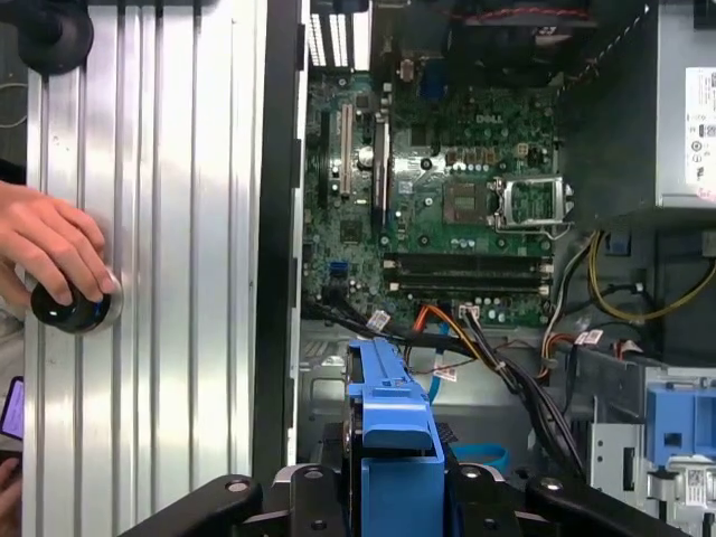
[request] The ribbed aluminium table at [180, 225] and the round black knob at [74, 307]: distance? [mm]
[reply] 123 millimetres
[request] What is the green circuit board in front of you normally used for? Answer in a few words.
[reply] Connecting a computer's components
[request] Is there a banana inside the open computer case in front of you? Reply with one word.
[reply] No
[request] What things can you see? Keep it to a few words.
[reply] Computer case, motherboard, cables, hand, ribbed metal surface
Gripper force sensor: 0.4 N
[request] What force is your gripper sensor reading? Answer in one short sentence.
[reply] My gripper force sensor reads 0.4 N.
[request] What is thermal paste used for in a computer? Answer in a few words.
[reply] Helping heat move from processor to cooler
